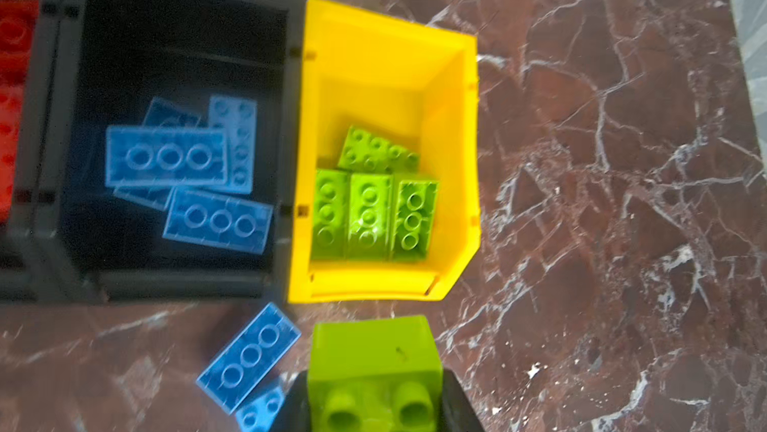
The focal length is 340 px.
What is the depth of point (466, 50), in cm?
24.1
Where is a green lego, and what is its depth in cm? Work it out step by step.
Location: (374, 368)
Endpoints: (310, 409), (438, 409)
Size in the image = 438 - 310 = 128 px
Real size ≈ 3.0 cm
Depth = focal length * real size / size in the image = 340 * 3.0 / 128 = 8.0 cm
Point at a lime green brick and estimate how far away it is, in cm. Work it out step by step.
Location: (370, 188)
Endpoints: (349, 215), (389, 217)
Size in the image = sqrt((389 - 349)^2 + (217 - 215)^2) = 40 px
Real size ≈ 3.2 cm
Depth = focal length * real size / size in the image = 340 * 3.2 / 40 = 27.2 cm
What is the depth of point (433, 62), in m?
0.26
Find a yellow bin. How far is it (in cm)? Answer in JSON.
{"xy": [387, 72], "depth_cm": 27.9}
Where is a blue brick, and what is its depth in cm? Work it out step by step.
Location: (259, 346)
Endpoints: (231, 341), (267, 373)
Size in the image = sqrt((267 - 231)^2 + (373 - 341)^2) = 48 px
Real size ≈ 3.2 cm
Depth = focal length * real size / size in the image = 340 * 3.2 / 48 = 22.7 cm
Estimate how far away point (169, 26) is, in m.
0.23
